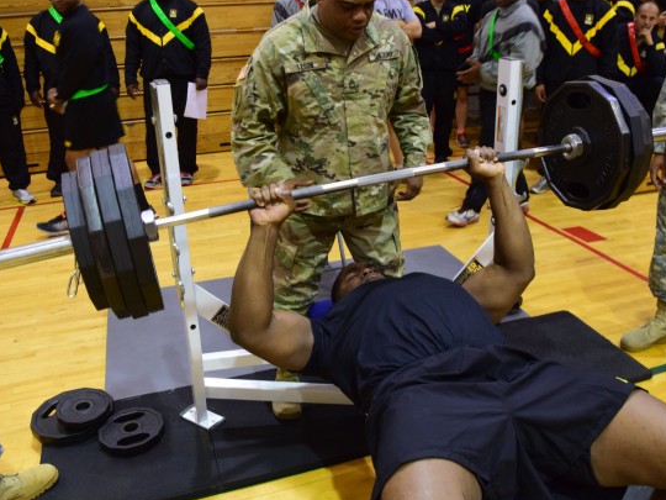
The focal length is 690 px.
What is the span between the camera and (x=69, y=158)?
4245 mm

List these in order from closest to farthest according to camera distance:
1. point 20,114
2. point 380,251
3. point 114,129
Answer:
1. point 380,251
2. point 114,129
3. point 20,114

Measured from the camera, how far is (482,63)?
469 cm

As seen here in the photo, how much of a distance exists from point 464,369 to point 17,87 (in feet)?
14.8

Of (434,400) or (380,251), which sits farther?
(380,251)

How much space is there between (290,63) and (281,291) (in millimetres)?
828

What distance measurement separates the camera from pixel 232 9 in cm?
624

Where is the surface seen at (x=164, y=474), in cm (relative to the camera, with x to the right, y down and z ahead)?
(-56, 75, 232)

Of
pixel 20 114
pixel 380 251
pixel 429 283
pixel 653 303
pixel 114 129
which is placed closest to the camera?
pixel 429 283

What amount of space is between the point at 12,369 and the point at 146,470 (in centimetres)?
101

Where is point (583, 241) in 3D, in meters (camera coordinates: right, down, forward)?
(1.55, -0.05, 4.19)

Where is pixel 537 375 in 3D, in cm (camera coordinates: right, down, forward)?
(55, 34, 182)

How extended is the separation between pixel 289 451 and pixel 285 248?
2.36 ft

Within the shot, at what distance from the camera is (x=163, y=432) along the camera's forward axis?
251 centimetres

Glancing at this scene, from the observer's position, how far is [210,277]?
3.83 meters

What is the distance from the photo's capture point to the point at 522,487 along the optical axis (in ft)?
5.63

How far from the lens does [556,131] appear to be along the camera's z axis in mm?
2406

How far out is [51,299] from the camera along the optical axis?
11.9 ft

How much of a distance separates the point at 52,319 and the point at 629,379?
268 cm

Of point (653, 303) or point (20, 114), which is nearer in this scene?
point (653, 303)

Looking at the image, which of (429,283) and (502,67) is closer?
(429,283)

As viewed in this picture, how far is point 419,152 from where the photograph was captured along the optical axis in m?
2.56

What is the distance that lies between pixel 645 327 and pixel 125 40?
15.5 ft
